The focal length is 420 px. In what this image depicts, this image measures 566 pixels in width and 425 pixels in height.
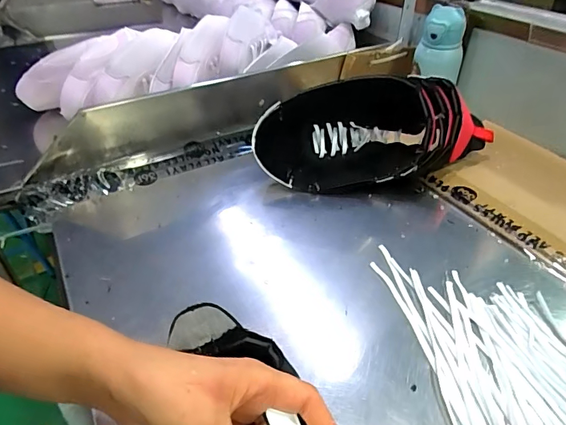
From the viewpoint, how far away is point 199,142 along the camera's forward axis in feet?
2.312

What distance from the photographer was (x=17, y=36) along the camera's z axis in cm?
151.7

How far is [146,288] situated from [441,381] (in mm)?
342

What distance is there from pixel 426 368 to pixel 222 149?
1.537 feet

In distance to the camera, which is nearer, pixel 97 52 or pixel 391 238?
pixel 391 238

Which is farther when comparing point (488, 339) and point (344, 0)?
point (344, 0)

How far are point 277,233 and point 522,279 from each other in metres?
0.290

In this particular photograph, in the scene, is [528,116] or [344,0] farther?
[344,0]

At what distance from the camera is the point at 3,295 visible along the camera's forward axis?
297 millimetres

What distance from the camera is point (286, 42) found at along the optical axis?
0.803 metres

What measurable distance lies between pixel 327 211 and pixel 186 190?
0.695 ft

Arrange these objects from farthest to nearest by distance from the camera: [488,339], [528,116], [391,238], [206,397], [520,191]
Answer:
[528,116], [520,191], [391,238], [488,339], [206,397]

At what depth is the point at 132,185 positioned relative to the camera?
0.645 meters

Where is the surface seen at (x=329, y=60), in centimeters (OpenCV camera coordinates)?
(8.3, -27.0, 75.6)

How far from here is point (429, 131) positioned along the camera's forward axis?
57.4 cm

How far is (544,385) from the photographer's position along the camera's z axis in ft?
1.216

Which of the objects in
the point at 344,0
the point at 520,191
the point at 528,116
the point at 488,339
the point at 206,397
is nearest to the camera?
the point at 206,397

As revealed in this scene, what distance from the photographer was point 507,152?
0.688 metres

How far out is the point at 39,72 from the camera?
742 millimetres

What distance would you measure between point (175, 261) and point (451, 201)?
1.253 ft

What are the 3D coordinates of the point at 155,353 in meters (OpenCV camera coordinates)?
(-0.079, 0.087, 0.263)

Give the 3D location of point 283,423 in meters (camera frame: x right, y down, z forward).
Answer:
(0.000, 0.133, 0.268)

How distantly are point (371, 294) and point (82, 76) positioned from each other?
58.9 centimetres
